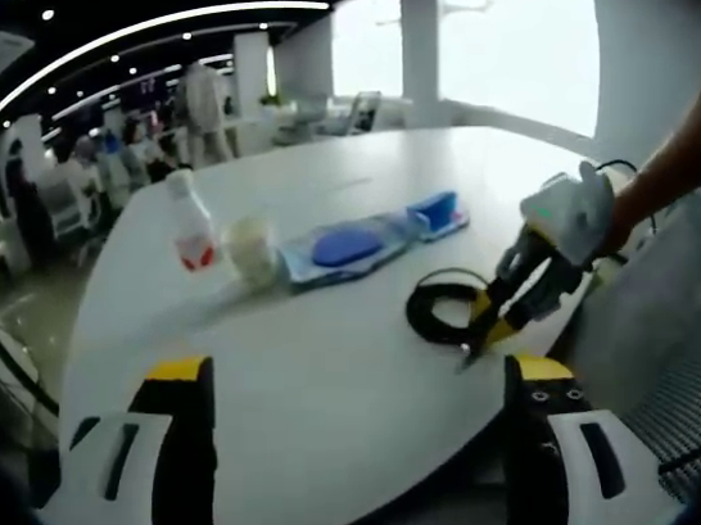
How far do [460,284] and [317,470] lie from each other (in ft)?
0.895

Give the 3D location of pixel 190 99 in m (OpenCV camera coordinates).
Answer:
(-1.546, -1.521, 1.922)

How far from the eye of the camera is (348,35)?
124.70 inches

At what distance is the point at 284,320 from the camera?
31.3 cm

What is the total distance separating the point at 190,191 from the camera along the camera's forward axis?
0.261 m

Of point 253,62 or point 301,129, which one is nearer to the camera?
point 301,129

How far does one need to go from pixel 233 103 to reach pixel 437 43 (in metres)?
4.316

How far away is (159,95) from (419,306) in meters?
3.356

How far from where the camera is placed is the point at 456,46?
1987mm

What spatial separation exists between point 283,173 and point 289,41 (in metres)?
5.927

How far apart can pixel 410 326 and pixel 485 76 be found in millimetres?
2745

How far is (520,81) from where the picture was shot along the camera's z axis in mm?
1658

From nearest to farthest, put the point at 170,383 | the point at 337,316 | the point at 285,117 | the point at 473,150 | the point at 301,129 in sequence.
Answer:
the point at 170,383 → the point at 337,316 → the point at 473,150 → the point at 301,129 → the point at 285,117

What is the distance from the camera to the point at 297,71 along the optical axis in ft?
15.178

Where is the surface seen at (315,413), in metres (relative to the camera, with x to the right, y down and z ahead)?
(-0.032, 0.136, 0.216)

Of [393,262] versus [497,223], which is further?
[497,223]

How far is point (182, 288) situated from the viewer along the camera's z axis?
14.17 inches

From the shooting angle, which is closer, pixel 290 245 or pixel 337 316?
pixel 337 316

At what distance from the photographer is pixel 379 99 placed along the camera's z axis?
2.398 metres

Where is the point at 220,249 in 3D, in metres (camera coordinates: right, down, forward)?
(-0.157, -0.014, 0.302)

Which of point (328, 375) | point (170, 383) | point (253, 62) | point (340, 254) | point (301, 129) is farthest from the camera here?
point (253, 62)

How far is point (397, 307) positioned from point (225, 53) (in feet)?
21.572

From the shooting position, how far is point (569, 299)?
295mm
